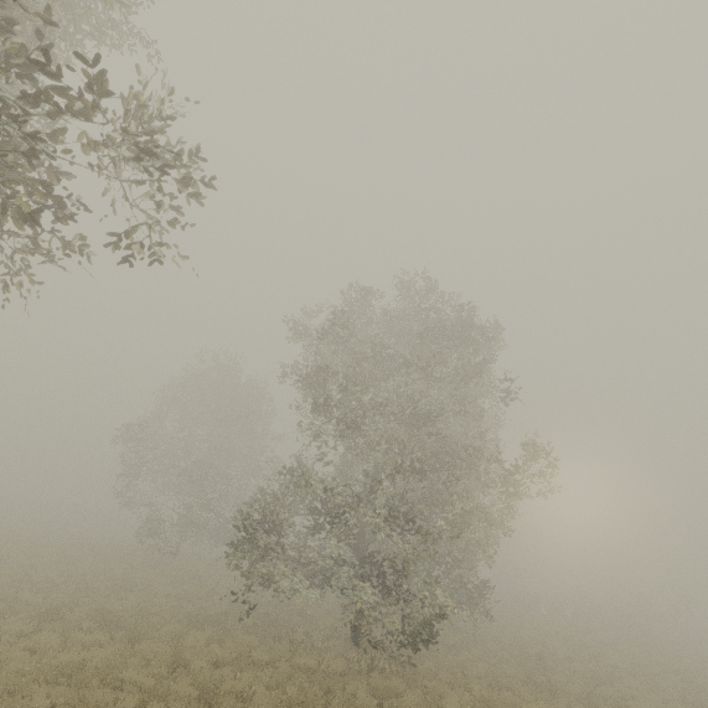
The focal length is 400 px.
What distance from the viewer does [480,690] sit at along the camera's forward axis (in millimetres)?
12243

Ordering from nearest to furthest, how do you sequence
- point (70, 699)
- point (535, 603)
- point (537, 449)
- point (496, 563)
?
point (70, 699)
point (537, 449)
point (535, 603)
point (496, 563)

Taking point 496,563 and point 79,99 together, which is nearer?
point 79,99

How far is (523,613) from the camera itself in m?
33.3

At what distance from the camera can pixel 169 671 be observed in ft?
35.7

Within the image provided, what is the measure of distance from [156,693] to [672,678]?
23.7 meters

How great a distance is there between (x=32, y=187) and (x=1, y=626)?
12984 mm

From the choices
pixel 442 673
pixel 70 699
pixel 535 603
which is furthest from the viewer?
pixel 535 603

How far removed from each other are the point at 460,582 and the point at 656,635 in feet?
103

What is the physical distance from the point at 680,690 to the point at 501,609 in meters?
17.4

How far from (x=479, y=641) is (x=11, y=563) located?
2311 cm

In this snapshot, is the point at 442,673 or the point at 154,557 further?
the point at 154,557

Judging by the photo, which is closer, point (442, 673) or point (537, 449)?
point (442, 673)

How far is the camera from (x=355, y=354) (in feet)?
54.0

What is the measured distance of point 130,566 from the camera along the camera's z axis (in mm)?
24377

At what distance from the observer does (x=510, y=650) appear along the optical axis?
1870cm

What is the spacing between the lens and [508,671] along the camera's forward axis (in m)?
15.0

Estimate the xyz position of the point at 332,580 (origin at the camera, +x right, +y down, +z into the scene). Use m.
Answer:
(-0.78, 8.70, 14.99)

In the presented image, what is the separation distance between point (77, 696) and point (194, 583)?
1554 centimetres

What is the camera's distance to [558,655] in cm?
2016

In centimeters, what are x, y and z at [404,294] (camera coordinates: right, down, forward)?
(253, -287, 1947)

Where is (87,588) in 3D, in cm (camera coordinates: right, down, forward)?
(-1202, 1063, 1801)
